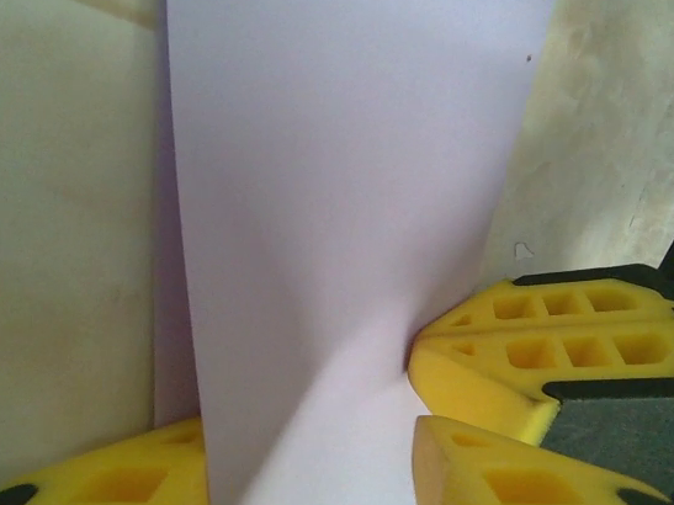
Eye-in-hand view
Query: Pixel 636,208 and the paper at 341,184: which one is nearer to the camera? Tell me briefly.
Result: the paper at 341,184
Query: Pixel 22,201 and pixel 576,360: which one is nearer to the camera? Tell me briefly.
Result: pixel 22,201
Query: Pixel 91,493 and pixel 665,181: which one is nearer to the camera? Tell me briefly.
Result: pixel 91,493
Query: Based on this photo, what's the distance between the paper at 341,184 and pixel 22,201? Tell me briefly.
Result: 0.056 meters or so.
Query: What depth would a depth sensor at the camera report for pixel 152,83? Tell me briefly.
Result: 0.068 meters, roughly.
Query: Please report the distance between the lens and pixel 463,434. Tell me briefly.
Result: Pixel 463,434 sits about 0.082 meters away.
